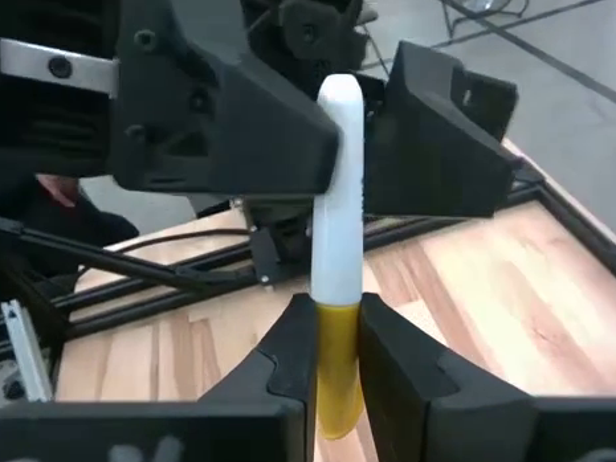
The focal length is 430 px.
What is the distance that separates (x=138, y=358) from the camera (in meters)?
0.559

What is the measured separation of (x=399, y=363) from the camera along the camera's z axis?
0.070 metres

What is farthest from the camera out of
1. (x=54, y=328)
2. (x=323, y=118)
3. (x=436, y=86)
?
(x=54, y=328)

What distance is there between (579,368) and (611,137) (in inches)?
76.81

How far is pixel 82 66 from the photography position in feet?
0.383

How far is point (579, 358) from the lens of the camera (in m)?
0.466

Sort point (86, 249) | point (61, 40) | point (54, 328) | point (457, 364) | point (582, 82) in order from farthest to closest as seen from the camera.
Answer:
point (582, 82), point (54, 328), point (86, 249), point (61, 40), point (457, 364)

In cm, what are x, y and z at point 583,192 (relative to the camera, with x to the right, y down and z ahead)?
(112.2, -15.6, 177.2)

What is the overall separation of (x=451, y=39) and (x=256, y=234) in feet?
9.012

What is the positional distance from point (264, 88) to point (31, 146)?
0.077 m

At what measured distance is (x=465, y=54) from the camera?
8.934 ft

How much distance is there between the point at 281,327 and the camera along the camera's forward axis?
0.084 meters

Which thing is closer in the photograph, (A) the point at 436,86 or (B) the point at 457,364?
(B) the point at 457,364

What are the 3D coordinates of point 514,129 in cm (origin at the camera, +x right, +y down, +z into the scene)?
(101.5, -50.1, 213.5)

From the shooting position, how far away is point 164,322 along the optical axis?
0.594 meters

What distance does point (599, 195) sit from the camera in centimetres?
174.6

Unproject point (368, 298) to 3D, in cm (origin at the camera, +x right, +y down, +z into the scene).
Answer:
(1.4, 1.6, 10.2)

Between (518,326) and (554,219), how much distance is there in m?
0.193

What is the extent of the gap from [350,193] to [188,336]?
0.522 m

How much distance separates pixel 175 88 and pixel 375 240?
532mm

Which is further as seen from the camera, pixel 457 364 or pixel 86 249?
pixel 86 249

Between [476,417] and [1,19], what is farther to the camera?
[1,19]

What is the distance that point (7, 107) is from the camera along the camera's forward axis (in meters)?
0.120
